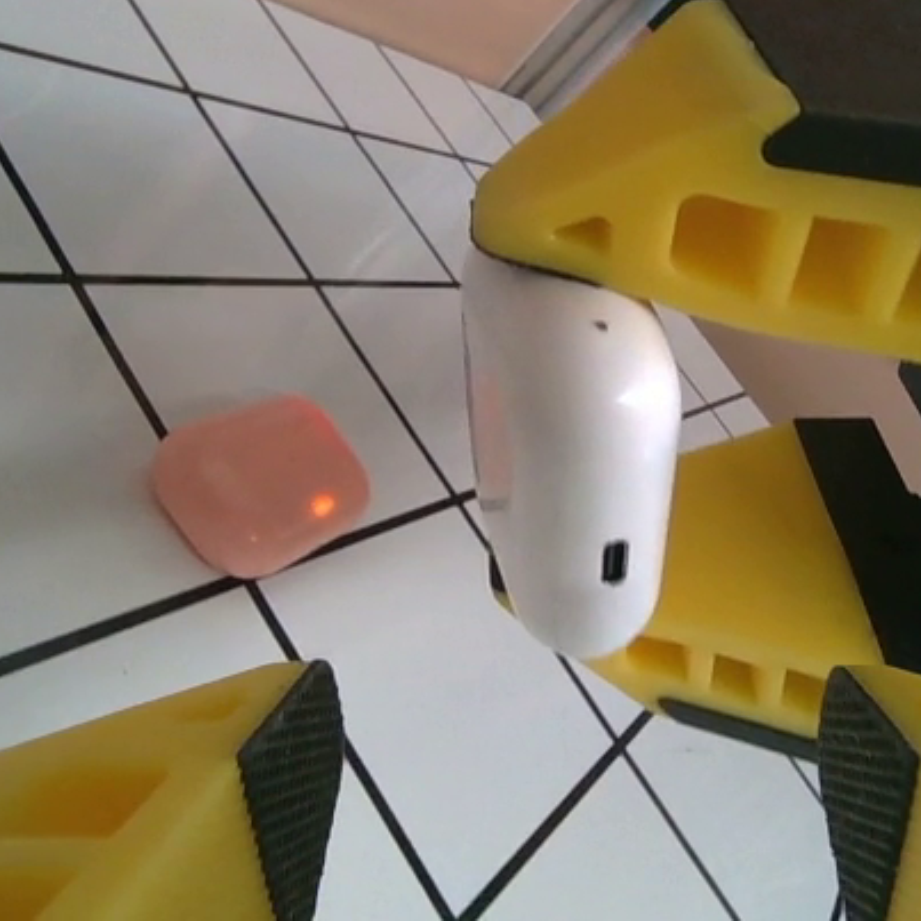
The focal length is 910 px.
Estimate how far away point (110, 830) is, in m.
0.070
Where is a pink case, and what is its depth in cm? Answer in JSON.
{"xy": [261, 487], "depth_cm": 23.0}
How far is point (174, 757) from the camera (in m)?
0.072
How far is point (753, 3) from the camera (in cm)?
10.1
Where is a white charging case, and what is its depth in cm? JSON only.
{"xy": [579, 449], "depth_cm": 9.5}
